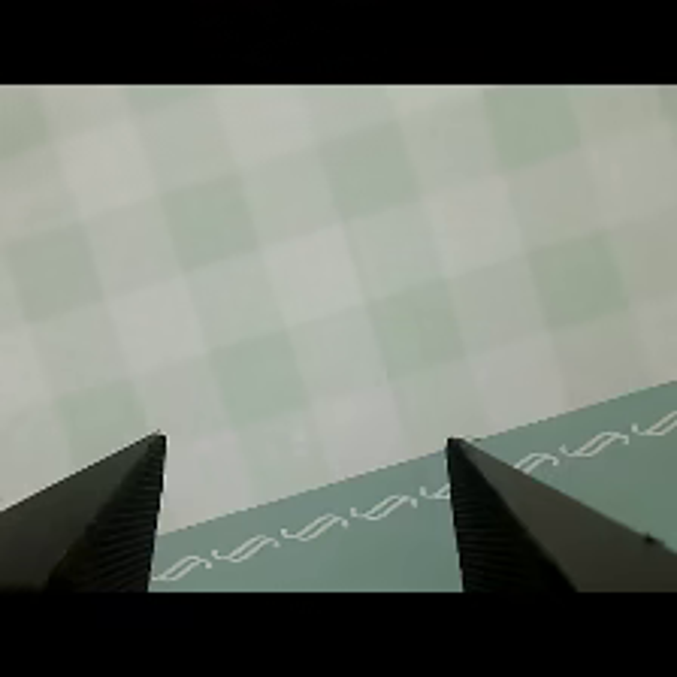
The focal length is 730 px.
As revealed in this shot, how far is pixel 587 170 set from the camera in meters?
0.336

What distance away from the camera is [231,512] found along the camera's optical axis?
0.349 meters

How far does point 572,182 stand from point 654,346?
0.086 meters

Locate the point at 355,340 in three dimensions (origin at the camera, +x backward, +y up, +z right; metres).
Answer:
(-0.343, 0.005, 0.019)

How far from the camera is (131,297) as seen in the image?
344mm

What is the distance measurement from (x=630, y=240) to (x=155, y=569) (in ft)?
0.897

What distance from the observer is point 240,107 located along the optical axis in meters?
0.337

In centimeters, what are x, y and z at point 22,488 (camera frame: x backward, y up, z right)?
(-35.1, -6.7, -14.2)

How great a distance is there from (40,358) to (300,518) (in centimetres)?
14.6

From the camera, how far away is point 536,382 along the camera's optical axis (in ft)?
1.124

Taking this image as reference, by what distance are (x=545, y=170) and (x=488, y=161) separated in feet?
0.088

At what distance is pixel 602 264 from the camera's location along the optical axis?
339 mm

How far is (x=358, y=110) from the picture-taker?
1.103ft

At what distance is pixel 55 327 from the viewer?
34.5 cm

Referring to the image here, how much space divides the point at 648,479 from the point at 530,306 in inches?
3.91

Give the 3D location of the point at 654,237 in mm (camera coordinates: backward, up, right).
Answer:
(-338, 53, 158)

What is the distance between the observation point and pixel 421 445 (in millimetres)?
345

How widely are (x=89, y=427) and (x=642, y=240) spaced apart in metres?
0.275
